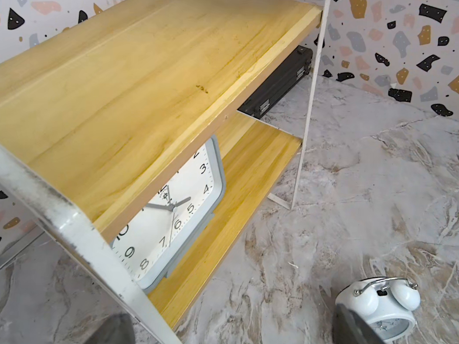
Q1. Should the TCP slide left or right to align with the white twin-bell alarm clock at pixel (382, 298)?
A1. right

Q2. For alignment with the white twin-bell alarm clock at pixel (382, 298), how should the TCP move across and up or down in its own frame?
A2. right 178 mm / down 208 mm

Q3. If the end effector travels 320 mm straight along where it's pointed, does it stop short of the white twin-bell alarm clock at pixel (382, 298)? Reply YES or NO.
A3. NO

